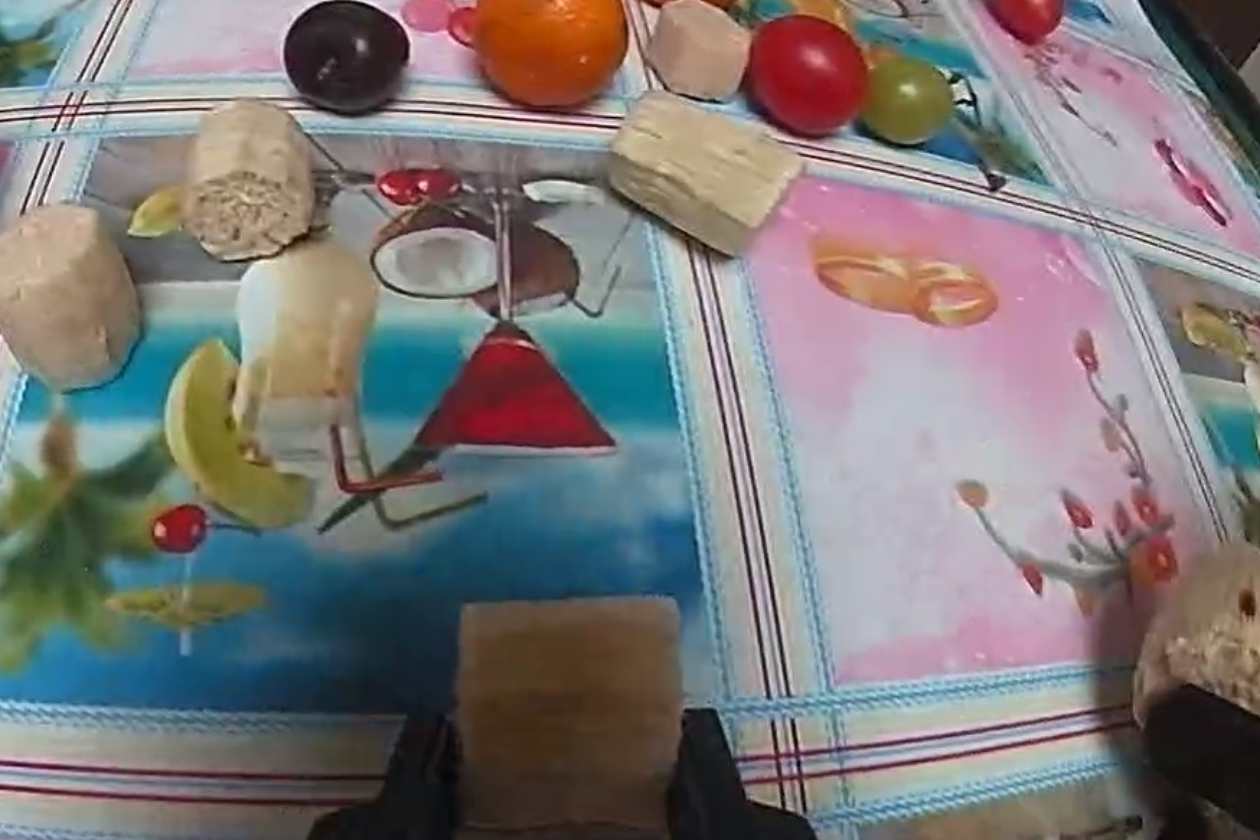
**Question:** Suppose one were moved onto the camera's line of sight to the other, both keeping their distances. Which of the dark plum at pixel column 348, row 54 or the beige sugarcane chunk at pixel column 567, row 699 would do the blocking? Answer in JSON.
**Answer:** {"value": "the beige sugarcane chunk"}

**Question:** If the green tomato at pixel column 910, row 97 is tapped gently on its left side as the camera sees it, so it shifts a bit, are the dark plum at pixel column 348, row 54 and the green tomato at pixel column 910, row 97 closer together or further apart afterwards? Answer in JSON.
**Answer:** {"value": "further apart"}

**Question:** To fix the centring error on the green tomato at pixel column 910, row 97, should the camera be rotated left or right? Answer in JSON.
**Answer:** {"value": "right"}

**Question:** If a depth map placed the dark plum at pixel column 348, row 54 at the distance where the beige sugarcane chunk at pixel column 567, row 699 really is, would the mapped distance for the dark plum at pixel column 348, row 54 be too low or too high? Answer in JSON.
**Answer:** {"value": "too low"}

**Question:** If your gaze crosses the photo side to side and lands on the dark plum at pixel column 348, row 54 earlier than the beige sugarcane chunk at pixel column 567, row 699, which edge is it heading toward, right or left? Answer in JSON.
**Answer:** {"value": "right"}

